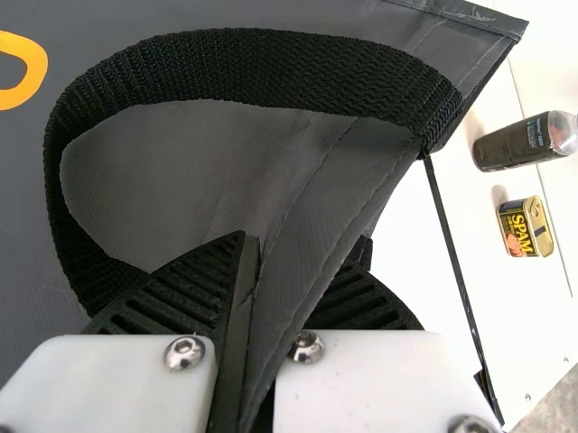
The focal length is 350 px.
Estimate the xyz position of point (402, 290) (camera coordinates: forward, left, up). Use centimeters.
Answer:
(46.3, -14.9, -10.5)

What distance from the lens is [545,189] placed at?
0.658 m

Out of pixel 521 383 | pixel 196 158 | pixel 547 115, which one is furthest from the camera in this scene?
pixel 521 383

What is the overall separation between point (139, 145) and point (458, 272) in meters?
0.477

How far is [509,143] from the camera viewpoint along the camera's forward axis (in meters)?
0.519

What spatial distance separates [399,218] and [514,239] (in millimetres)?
241

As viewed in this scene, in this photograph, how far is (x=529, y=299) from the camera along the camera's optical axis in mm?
597

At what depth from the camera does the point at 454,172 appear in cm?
54.1

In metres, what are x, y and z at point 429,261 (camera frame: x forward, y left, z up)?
(0.493, -0.197, -0.070)

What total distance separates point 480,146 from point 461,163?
4.7cm

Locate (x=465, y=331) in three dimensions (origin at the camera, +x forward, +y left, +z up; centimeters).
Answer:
(51.1, -25.8, -17.7)

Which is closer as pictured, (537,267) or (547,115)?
(547,115)

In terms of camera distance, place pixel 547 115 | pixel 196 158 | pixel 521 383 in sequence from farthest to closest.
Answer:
pixel 521 383 → pixel 547 115 → pixel 196 158

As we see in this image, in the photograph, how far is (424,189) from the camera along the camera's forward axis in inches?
19.86

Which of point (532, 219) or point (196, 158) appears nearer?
point (196, 158)

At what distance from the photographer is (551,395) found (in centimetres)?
60.0

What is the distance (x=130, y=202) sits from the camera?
21.3 centimetres

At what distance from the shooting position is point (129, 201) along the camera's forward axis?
213mm

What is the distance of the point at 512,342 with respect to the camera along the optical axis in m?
0.561

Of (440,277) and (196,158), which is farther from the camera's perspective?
(440,277)

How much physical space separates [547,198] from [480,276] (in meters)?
0.256

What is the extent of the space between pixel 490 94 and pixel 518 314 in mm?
379

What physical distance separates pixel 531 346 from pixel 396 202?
37.0 cm
